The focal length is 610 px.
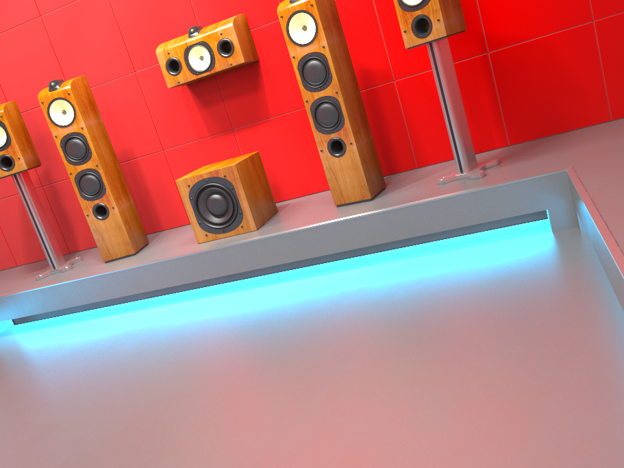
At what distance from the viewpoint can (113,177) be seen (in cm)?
346

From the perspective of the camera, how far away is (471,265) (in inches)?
97.5

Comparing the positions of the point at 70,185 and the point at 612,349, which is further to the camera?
the point at 70,185

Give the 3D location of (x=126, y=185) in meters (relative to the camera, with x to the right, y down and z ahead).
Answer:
(-1.10, -0.29, 3.59)

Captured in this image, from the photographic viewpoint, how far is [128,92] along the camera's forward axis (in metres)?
3.75

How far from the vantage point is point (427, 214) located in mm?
2683

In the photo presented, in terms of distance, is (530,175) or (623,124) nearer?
(530,175)

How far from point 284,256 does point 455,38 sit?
56.8 inches

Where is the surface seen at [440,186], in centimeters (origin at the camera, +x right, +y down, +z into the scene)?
(60, -22, 286)

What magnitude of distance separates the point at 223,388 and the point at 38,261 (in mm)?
2875

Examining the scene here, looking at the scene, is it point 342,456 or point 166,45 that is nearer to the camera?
point 342,456

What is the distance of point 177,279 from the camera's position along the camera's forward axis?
3144 mm

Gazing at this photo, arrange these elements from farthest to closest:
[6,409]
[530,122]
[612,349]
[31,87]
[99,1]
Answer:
[31,87] > [99,1] > [530,122] > [6,409] > [612,349]

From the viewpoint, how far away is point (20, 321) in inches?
150

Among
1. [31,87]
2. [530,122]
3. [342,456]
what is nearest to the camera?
[342,456]

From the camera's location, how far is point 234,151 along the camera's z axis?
145 inches

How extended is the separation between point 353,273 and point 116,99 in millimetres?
2003

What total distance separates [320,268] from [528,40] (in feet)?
5.10

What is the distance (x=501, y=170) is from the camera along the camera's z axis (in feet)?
9.18

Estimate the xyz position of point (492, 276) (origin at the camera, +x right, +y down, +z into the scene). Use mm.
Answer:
(680, 160, 2306)

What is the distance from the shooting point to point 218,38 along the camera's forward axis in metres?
3.26

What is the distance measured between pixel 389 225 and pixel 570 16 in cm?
140

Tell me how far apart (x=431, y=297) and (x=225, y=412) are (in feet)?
2.88
